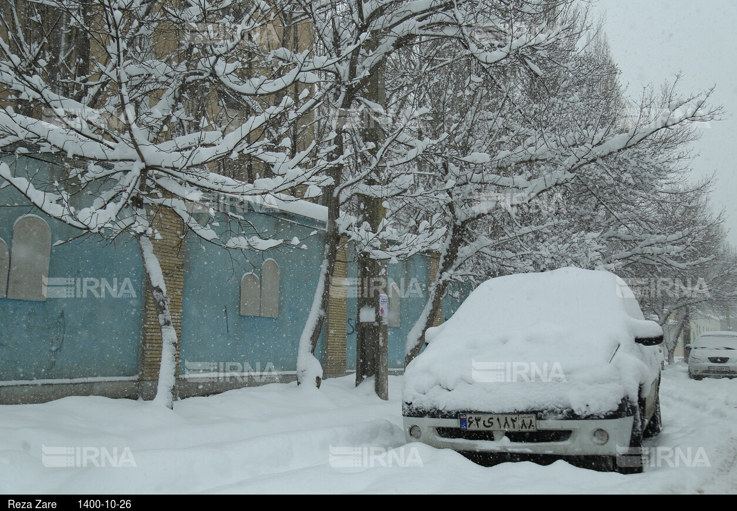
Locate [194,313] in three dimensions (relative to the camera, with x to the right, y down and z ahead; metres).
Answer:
(-2.95, 0.98, 10.02)

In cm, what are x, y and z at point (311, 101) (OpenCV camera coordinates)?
(-68, -185, 706)

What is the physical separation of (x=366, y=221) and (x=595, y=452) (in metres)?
5.70

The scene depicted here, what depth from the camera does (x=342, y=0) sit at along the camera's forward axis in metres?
9.08

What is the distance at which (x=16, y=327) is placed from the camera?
7.68 m

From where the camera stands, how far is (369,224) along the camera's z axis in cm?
991

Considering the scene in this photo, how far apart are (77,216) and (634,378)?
5.10 m

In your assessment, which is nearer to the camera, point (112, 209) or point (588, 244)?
point (112, 209)

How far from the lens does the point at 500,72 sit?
10.7 m

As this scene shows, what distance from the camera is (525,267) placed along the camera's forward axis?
13705 millimetres

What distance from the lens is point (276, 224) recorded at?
38.6ft

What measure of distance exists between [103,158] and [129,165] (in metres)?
0.27

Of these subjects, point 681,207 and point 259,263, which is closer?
point 259,263

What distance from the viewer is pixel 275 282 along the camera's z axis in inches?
466

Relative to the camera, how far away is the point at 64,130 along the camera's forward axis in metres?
6.17

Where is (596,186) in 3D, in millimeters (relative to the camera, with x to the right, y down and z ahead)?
(5137, -1550, 13260)

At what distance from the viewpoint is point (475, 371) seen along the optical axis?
4.80 meters

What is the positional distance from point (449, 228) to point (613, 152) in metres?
3.40

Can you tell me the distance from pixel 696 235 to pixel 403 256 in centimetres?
1429

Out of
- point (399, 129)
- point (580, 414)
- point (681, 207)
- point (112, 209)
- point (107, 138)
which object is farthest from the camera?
point (681, 207)

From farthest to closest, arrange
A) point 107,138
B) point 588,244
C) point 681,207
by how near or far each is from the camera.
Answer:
point 681,207
point 588,244
point 107,138

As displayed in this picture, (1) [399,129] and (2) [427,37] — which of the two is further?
(2) [427,37]

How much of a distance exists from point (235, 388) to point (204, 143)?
5.45 m
